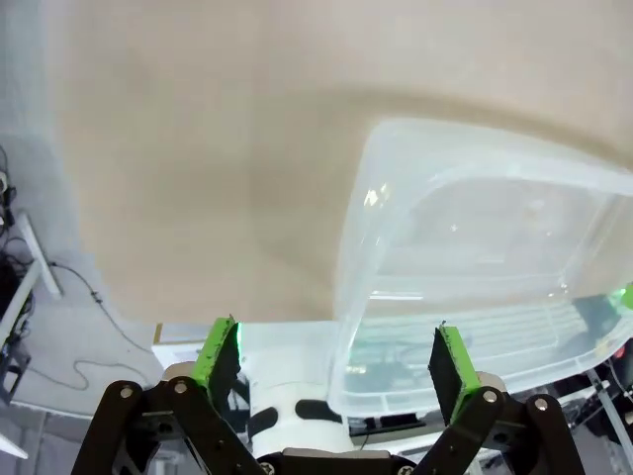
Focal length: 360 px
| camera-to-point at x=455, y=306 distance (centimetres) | 34.1 |
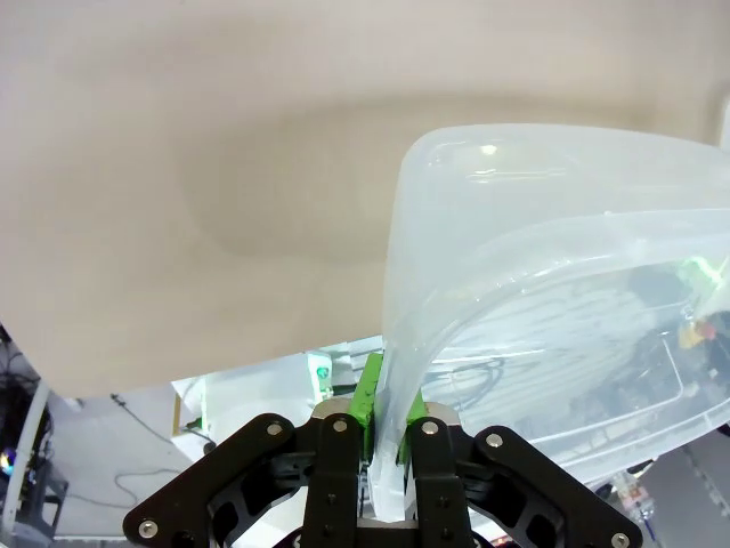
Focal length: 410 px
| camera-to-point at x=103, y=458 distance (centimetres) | 169.4 |
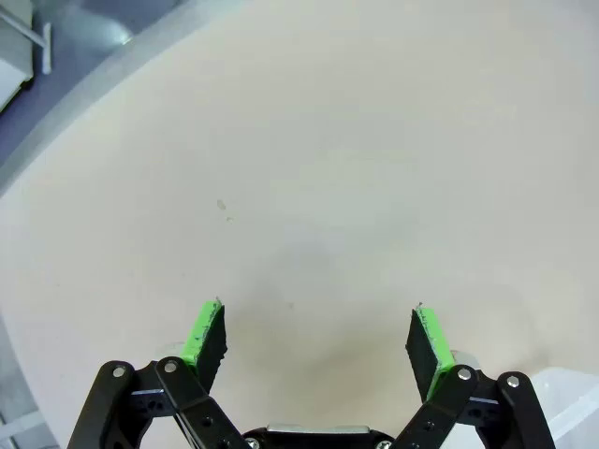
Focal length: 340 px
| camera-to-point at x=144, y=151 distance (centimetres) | 27.3 |
